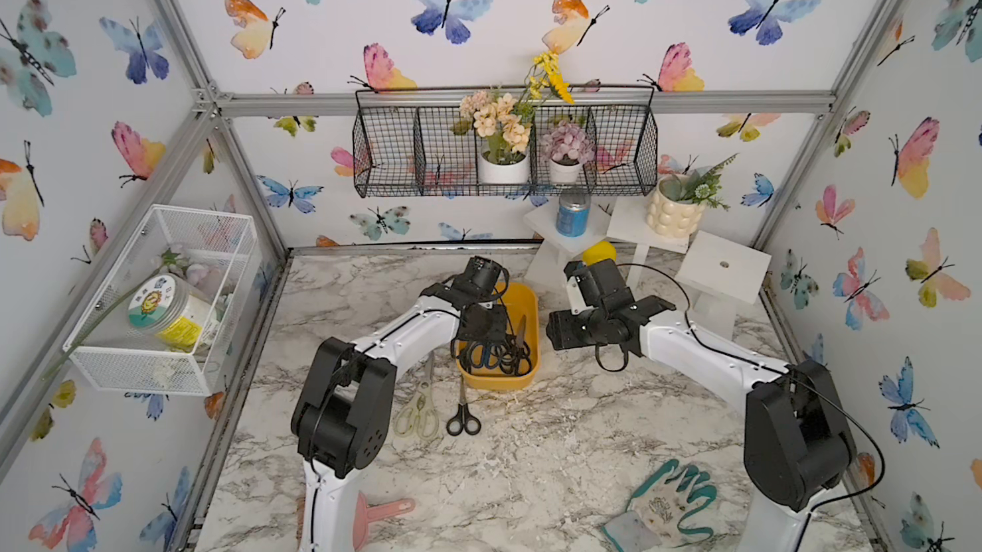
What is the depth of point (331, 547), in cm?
61.5
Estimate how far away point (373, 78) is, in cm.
95.1
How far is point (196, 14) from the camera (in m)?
0.855
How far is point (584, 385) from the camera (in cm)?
100.7
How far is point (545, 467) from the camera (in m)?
0.896
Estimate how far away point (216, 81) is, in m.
0.939
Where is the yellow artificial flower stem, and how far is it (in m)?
(547, 73), 0.833 m
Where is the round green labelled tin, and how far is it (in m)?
(177, 312), 0.644 m
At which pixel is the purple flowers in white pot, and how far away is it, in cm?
(566, 146), 89.7 cm
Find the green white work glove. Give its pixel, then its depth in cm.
(654, 515), 82.8 cm
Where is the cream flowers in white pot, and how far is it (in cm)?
(502, 126), 82.3 cm
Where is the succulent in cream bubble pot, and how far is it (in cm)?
(678, 203), 87.9 cm
